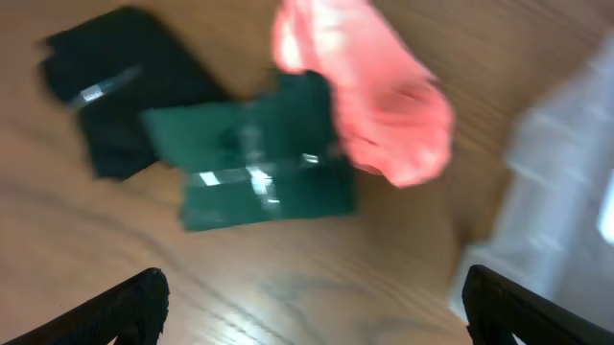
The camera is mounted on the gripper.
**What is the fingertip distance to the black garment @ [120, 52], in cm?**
33.9

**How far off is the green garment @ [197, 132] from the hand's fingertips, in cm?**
21.2

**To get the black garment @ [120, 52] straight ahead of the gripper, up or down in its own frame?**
up

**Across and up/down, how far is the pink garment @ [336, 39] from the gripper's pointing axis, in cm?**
right 2.7; up 5.5

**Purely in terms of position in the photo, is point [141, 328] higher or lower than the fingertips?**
lower

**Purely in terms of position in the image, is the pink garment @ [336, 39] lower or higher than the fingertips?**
higher

